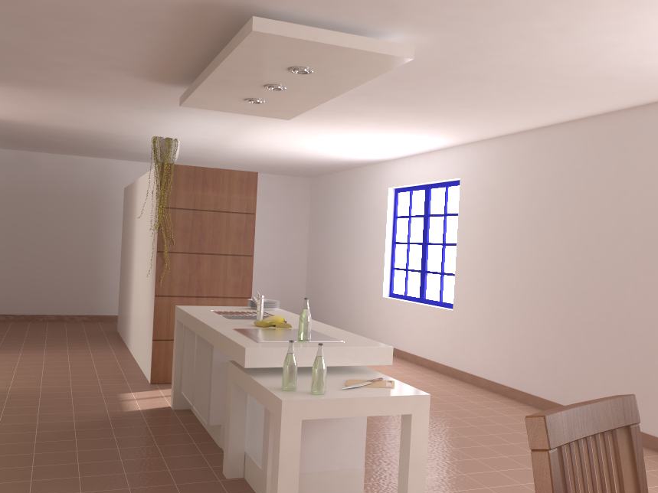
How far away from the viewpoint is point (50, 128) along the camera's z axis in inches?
304

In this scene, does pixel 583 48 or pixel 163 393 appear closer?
pixel 583 48

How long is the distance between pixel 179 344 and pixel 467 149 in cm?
372

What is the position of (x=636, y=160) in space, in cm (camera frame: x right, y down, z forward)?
(231, -65, 507)

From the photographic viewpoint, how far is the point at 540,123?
5.92 m

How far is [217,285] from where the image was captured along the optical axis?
6.36m

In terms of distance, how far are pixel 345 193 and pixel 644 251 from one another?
5.75m

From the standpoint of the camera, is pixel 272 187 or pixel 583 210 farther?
pixel 272 187

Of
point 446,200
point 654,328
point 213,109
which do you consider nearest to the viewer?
point 654,328

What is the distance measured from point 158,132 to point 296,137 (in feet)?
5.03

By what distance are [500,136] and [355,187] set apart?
138 inches

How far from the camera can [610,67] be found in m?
4.11

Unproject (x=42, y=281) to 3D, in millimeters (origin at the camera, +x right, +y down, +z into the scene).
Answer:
(-4252, 519, 10165)

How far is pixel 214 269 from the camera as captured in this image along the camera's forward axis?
6345 mm

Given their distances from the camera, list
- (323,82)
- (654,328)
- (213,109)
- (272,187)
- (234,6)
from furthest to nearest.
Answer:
(272,187) > (213,109) > (654,328) > (323,82) > (234,6)

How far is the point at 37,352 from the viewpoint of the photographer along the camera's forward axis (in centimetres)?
750

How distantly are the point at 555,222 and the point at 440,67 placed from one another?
2.19 m

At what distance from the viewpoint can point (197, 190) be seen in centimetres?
627

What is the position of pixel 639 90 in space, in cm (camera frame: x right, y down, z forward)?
(212, -106, 461)

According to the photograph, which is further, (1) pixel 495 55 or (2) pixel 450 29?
(1) pixel 495 55

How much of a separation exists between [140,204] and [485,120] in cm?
387

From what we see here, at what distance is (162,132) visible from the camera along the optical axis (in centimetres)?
756

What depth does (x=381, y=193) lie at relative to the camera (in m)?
9.12
